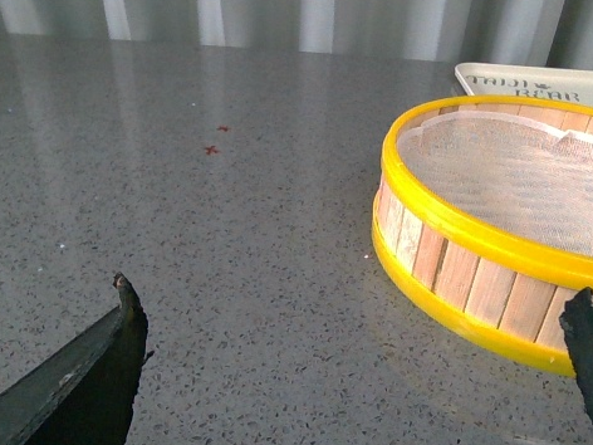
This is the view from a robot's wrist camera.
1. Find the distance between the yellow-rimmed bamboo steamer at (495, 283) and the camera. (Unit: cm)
23.8
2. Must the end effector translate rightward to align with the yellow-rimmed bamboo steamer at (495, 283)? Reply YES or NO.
YES
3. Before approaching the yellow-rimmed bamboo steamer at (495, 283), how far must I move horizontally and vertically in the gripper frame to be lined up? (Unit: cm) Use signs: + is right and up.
(8.2, -8.0)
